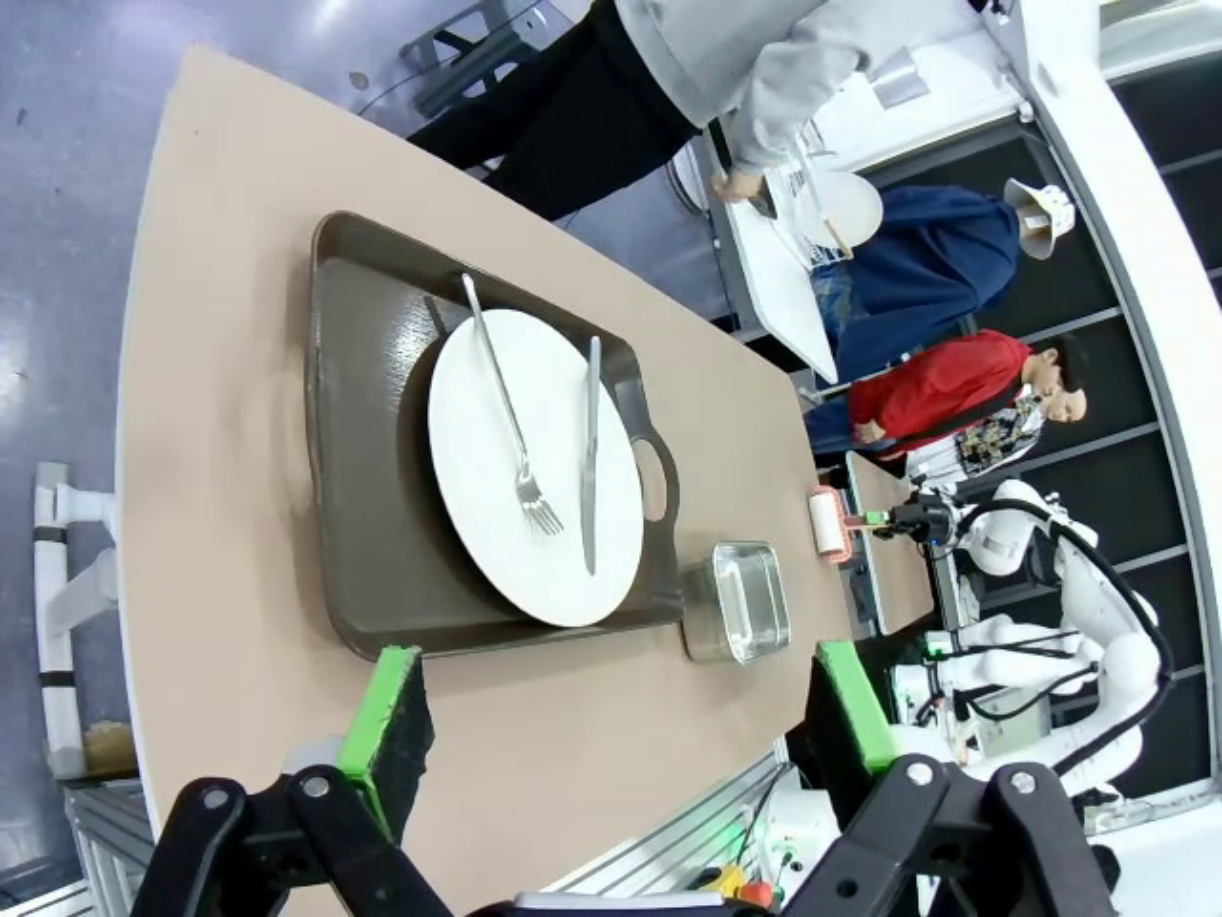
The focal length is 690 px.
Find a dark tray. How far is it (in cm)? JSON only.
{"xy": [401, 577], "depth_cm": 41.1}
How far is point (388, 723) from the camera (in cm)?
11.4
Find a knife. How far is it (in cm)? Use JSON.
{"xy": [596, 344], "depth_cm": 62.6}
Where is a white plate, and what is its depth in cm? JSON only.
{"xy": [537, 568], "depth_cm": 50.7}
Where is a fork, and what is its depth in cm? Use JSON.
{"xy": [541, 514], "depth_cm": 52.3}
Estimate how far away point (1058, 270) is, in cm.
420.8
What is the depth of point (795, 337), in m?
1.502
